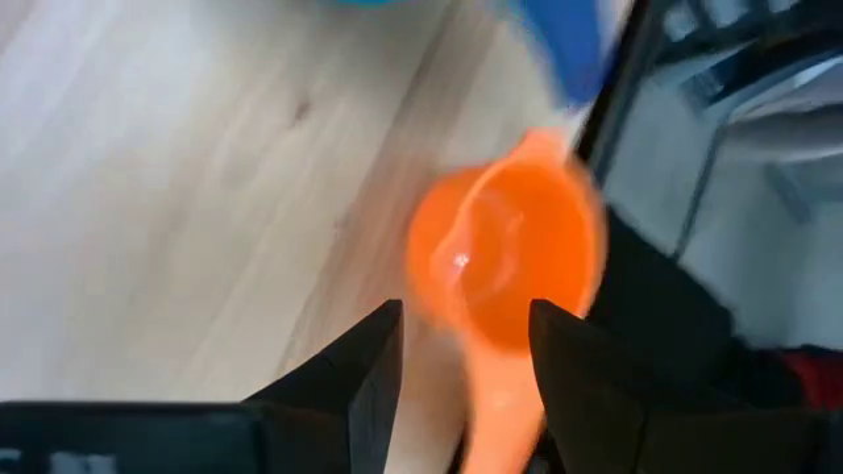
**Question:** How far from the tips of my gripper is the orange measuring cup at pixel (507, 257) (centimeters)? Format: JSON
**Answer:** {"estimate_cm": 7.7}

